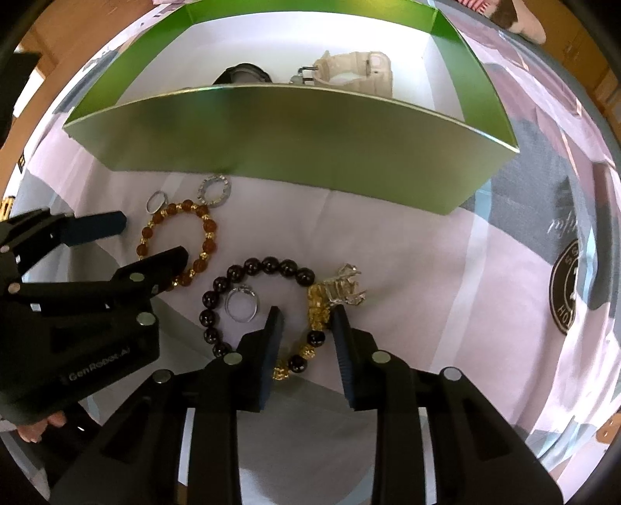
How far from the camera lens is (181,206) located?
0.135 m

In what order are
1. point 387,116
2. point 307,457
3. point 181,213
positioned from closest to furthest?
point 387,116, point 307,457, point 181,213

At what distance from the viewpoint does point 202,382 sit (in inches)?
2.39

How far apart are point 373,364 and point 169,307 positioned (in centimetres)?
11.5

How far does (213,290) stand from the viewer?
0.407 feet

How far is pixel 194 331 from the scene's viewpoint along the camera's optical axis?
0.119m

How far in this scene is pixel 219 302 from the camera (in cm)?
12.3

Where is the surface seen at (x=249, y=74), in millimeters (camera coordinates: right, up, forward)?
(-42, 129, 133)

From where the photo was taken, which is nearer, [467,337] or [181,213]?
[467,337]

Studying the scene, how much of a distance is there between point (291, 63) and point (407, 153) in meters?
0.166

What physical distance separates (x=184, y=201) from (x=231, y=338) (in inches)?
3.48

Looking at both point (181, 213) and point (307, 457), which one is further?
point (181, 213)

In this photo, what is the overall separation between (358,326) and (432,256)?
59mm

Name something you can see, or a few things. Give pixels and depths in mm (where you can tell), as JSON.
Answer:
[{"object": "green box", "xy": [291, 132], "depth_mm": 94}, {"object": "small ring", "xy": [241, 307]}, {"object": "black bead bracelet", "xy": [268, 266]}, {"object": "amber-and-gold bead bracelet", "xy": [177, 241]}]

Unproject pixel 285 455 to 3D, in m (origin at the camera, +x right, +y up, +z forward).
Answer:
(-0.013, -0.116, 0.100)

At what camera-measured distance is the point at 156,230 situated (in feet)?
0.443

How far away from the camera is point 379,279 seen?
0.406 ft

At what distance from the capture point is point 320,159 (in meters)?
0.110
